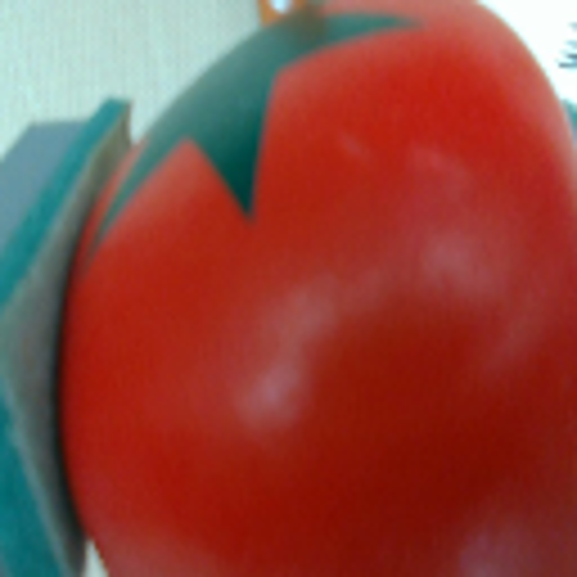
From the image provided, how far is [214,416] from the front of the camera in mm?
46

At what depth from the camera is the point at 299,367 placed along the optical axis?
1.75 inches

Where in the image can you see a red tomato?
(340, 317)
